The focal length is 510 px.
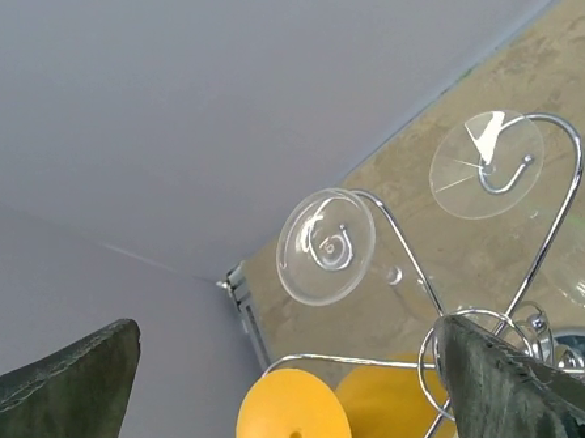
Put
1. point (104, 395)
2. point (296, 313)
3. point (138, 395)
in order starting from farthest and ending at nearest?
point (296, 313) > point (138, 395) > point (104, 395)

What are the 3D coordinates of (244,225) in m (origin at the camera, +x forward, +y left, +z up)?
(0.782, 0.073, -0.010)

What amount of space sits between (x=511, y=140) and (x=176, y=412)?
50.4 cm

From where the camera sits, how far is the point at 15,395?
90 mm

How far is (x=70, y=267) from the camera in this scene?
0.63m

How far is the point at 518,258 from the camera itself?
1.836 feet

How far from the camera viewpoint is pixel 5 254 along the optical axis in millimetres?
568

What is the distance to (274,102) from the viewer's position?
2.102 ft

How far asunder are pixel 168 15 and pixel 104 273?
333 mm

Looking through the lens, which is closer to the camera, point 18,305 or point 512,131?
point 512,131

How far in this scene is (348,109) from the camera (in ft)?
2.25

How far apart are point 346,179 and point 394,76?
0.16 m

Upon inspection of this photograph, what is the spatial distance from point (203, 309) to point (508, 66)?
55.0cm

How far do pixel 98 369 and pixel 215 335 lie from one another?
0.66 metres

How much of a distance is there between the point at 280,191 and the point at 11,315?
0.38m

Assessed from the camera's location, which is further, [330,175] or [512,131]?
[330,175]

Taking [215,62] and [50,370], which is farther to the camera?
[215,62]

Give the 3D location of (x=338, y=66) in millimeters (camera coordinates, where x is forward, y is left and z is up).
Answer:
(633, -57, 188)

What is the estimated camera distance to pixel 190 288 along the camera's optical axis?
793 millimetres

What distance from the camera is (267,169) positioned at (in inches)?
28.20

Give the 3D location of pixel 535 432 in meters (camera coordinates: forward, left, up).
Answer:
(0.084, -0.042, -0.037)

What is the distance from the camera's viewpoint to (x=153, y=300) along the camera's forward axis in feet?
2.33

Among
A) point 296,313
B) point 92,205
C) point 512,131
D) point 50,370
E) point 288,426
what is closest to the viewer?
point 50,370
